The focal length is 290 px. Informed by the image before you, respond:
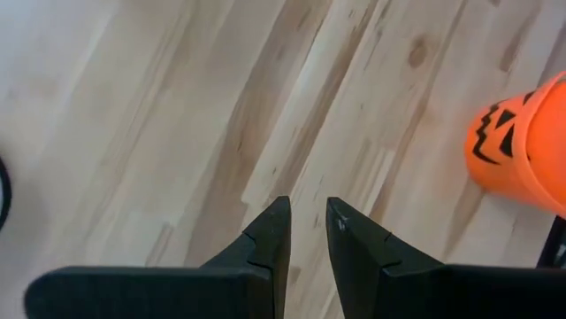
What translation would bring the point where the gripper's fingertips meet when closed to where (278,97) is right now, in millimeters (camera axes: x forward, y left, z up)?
(178, 17, 83)

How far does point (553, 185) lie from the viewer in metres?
0.22

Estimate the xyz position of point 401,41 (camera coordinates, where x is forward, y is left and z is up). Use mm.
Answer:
(309, -126, 131)

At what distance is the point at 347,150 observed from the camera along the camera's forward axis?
0.989ft

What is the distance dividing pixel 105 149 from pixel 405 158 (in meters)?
0.30

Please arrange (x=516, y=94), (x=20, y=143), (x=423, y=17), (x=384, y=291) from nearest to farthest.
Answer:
(x=384, y=291) < (x=20, y=143) < (x=423, y=17) < (x=516, y=94)

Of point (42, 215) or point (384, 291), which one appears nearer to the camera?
point (384, 291)

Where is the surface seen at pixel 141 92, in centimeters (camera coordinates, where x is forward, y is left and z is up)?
(26.5, 13.4, 6.4)

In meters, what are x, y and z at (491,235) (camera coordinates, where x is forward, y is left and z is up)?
(0.334, -0.243, -0.086)

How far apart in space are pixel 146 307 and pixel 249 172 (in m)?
0.25

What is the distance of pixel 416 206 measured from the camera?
316mm

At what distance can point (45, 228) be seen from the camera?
0.25 m

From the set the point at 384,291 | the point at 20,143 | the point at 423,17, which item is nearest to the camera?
the point at 384,291

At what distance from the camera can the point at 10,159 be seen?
0.810 ft

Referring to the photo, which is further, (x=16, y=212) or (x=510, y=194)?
(x=510, y=194)

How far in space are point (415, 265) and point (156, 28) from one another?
29.3 centimetres

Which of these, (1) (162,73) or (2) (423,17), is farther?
(2) (423,17)

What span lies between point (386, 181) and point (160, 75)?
25.2cm

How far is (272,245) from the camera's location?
0.07m

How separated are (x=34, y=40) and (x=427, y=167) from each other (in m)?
0.40

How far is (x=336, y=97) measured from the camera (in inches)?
11.74

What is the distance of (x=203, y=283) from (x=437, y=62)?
1.175ft

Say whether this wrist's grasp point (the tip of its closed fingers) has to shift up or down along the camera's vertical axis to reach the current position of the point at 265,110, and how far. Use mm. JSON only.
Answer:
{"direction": "up", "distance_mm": 70}

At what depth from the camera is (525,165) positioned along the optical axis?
0.24m

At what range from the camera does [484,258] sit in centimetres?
33.3

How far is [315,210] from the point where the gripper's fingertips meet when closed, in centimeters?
19.1

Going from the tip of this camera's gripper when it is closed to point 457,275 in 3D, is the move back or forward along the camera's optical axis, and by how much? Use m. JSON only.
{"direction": "back", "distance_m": 0.071}
